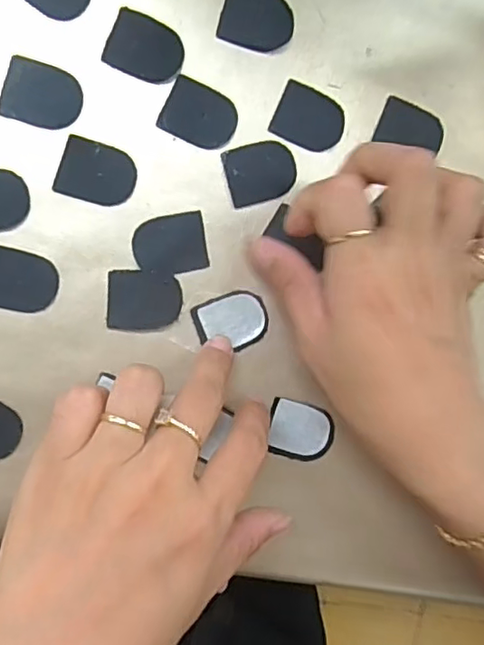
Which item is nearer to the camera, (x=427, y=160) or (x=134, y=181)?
(x=427, y=160)

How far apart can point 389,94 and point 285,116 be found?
0.180 feet

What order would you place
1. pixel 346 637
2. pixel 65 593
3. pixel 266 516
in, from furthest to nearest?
pixel 346 637, pixel 266 516, pixel 65 593

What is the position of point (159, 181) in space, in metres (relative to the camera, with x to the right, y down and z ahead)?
(-0.038, -0.066, 0.267)

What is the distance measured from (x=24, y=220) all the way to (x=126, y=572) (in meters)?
0.155

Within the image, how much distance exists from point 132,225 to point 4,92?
0.264 ft

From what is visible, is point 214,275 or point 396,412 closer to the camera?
point 396,412

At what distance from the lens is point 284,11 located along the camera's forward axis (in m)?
0.268

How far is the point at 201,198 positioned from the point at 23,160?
82mm

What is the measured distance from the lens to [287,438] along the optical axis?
0.287m

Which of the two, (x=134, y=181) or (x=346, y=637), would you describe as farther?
(x=346, y=637)

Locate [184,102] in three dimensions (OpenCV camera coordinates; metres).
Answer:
(-0.027, -0.103, 0.264)

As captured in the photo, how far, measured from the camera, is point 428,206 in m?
0.226

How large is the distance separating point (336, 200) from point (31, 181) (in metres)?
0.136

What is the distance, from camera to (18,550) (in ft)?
0.651

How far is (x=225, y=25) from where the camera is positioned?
26.5 centimetres

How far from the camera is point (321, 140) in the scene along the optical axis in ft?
0.910

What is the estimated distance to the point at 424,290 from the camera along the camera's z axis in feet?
0.756

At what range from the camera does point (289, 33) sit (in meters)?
0.270

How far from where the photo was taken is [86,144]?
25.9 centimetres

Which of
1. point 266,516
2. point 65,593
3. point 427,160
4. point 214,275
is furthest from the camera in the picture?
point 214,275

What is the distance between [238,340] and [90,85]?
136 mm

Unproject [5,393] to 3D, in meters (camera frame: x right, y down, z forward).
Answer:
(-0.107, 0.032, 0.263)
